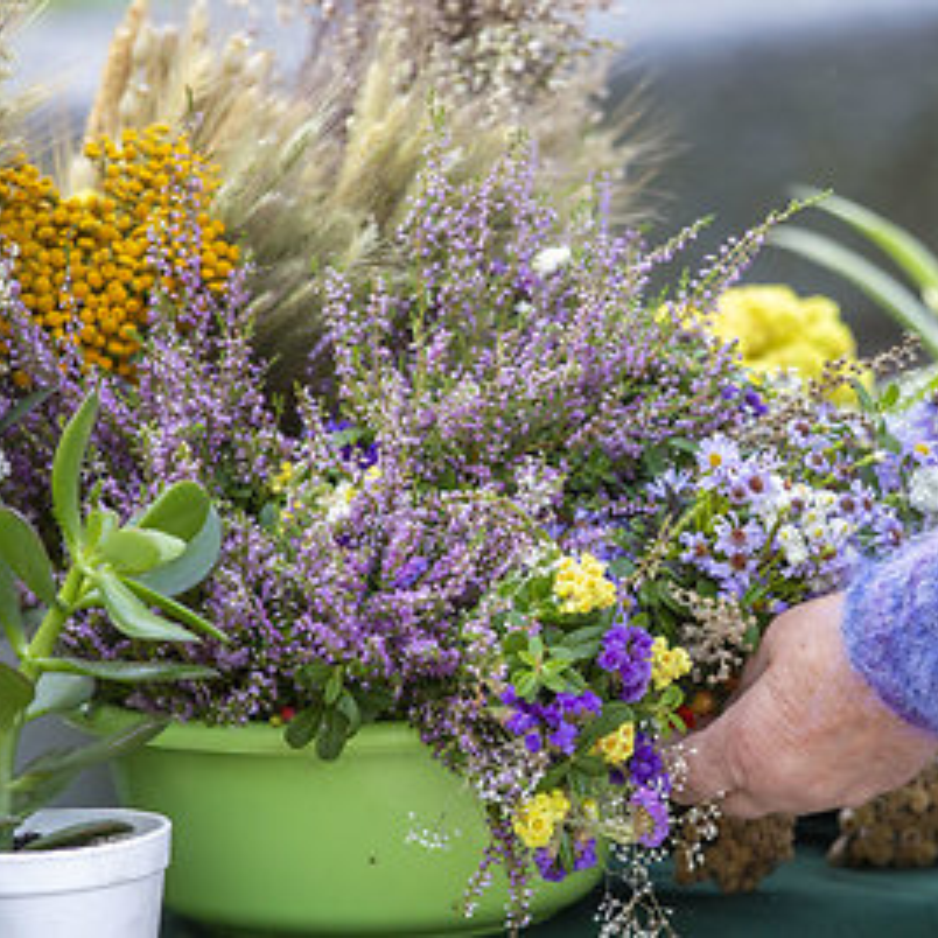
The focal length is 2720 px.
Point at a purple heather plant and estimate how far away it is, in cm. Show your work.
Position in the image: (432, 502)
Endpoints: (26, 320), (684, 656)
Span in the image = sqrt((684 - 26)**2 + (656 - 320)**2) = 739 px
Actual span ~ 33.5 cm
Distance = focal length * actual span / span in the image = 2720 * 33.5 / 739 = 123.3 cm
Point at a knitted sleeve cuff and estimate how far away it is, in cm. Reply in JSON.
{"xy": [929, 642], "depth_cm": 118.4}
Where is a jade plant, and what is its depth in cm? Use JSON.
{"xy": [36, 652], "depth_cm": 110.4}
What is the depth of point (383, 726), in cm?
119.4
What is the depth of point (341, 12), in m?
1.524
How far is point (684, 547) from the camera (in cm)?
125.9
